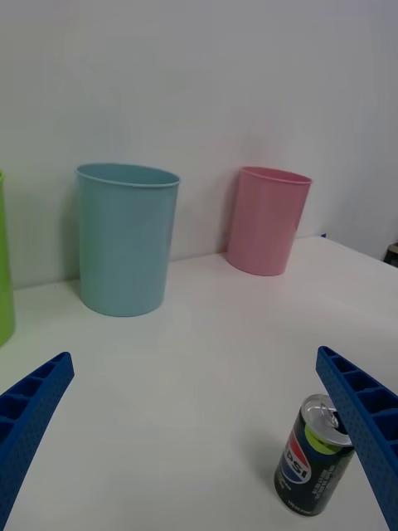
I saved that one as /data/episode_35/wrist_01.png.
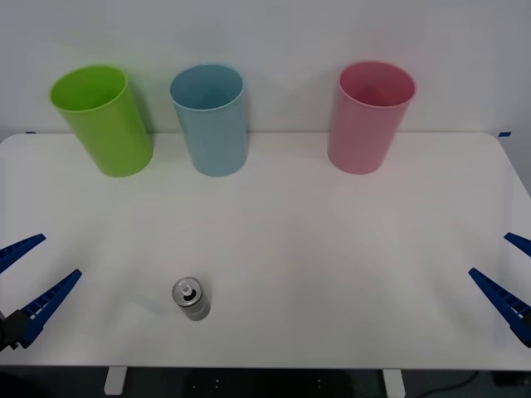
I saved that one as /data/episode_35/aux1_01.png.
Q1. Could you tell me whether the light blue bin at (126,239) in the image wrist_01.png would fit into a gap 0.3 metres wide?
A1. Yes.

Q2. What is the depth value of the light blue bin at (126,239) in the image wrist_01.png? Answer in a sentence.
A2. The camera is 0.487 metres from the light blue bin at (126,239) in the image wrist_01.png.

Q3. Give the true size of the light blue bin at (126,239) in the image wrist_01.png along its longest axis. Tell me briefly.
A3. close to 0.267 metres

